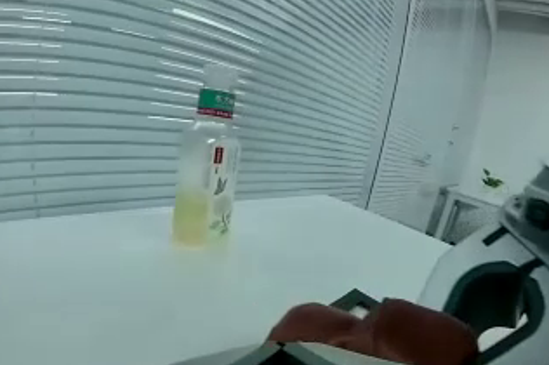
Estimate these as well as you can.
Prompt: For a 3 centimetres opening, is the bottle near column 207, row 150 narrow enough? (yes/no)
Response: no

Prompt: If I'm looking through this camera, how far away is the bottle near column 207, row 150? A rough figure will do.
Response: 27 centimetres

